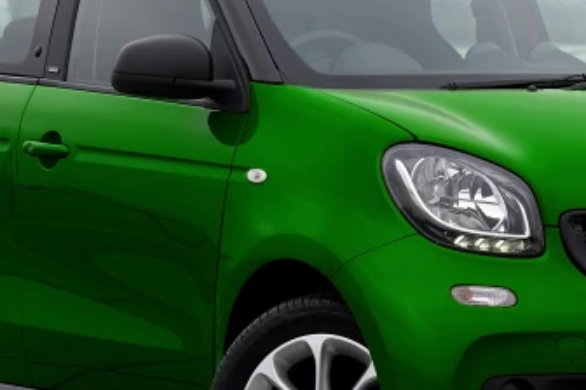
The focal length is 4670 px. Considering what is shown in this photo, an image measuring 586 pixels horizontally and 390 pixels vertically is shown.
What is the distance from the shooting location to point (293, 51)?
1201cm

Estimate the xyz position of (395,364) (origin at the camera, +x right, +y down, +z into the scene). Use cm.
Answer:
(23, 39, 1069)

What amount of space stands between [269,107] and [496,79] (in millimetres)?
614

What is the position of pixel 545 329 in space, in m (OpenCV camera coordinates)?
(0.57, 0.31, 10.59)

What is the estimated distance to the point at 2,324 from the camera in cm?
1351

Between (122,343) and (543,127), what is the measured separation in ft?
6.13

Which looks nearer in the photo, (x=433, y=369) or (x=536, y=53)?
(x=433, y=369)

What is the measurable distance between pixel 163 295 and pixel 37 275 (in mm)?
1000

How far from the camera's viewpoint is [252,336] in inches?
449

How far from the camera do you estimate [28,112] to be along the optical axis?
1329 cm

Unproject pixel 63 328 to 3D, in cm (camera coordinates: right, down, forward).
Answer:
(-64, 37, 1299)

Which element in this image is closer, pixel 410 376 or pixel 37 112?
pixel 410 376

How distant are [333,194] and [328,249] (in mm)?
177

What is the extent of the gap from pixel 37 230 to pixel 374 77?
5.23ft

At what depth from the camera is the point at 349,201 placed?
11016 millimetres

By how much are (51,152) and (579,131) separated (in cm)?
227

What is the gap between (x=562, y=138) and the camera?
11.0m

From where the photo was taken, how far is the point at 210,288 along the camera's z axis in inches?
467

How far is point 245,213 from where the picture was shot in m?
11.6

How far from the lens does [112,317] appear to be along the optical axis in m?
12.6
